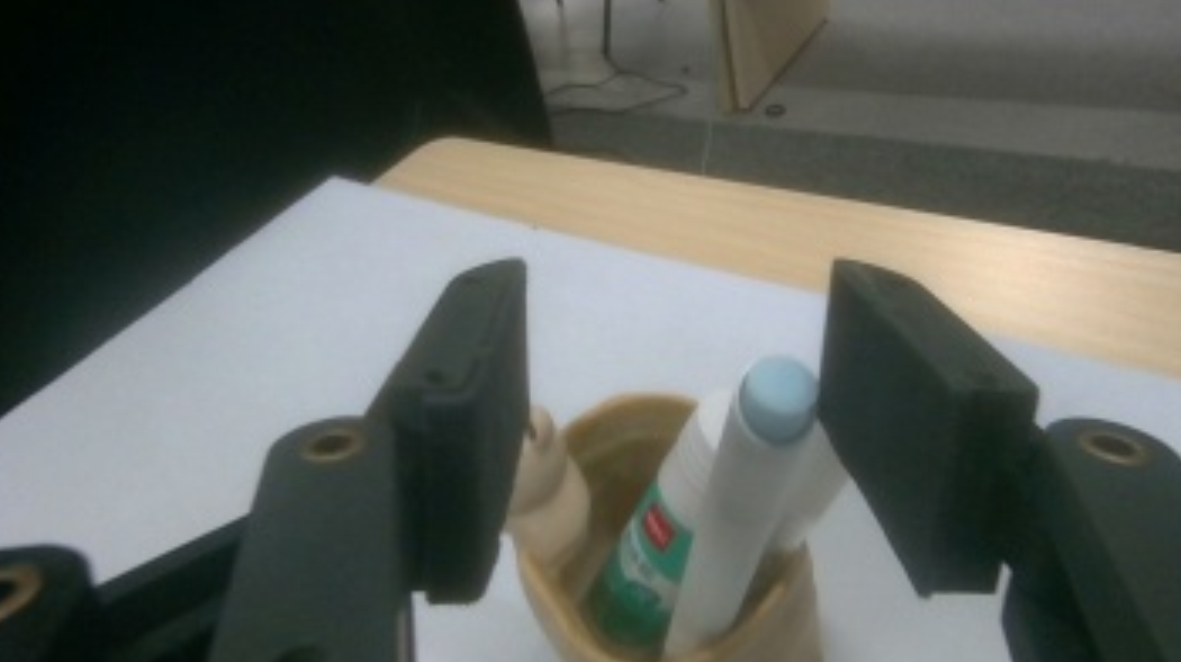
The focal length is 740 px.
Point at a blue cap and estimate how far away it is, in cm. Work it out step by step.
Pixel: (777, 390)
Endpoints: (777, 359), (777, 440)
Apparent size = 440 - 359 = 81 px
Physical size: about 1.1 cm
Depth = focal length * physical size / apparent size = 740 * 1.1 / 81 = 10.0 cm
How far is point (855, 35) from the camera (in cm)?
206.4
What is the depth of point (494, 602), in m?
0.254
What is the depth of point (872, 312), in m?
0.084
